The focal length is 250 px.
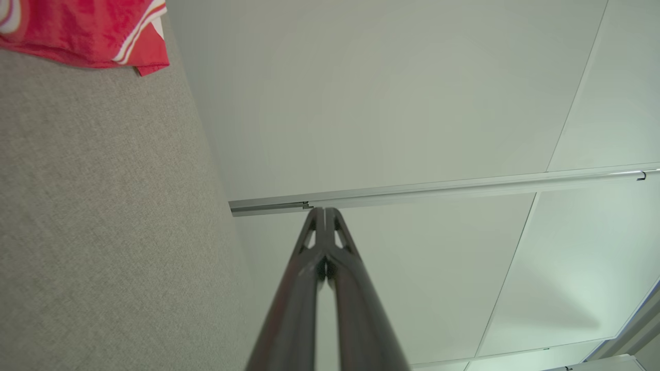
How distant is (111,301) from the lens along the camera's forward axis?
0.574ft

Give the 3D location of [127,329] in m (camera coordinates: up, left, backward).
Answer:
(-0.102, 0.154, -0.185)

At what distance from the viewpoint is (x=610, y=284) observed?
1.08 m

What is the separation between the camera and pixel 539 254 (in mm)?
955

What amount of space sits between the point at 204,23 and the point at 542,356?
2.12m

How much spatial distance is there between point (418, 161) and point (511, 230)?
0.47 metres

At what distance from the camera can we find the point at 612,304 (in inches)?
46.08

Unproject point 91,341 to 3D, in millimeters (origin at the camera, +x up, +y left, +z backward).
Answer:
(-96, 155, -156)

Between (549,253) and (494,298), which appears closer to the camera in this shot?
(549,253)

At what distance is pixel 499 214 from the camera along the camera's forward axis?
855mm

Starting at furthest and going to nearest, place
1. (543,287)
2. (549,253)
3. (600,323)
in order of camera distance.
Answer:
(600,323), (543,287), (549,253)

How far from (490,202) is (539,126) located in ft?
0.85

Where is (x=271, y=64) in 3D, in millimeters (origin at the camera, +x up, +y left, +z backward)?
(306, 137, -588)

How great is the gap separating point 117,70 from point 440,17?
0.63 metres

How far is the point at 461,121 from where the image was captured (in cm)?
69.0

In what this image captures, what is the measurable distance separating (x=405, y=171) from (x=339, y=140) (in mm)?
220

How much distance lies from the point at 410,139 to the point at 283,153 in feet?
1.16

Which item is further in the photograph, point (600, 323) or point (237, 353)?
point (600, 323)

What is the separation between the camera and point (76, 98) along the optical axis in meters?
0.16

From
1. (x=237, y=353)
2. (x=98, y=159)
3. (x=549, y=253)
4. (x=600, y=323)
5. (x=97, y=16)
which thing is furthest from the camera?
(x=600, y=323)

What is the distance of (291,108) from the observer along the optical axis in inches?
25.32

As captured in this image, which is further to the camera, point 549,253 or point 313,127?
point 549,253

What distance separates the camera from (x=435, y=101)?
0.66 m
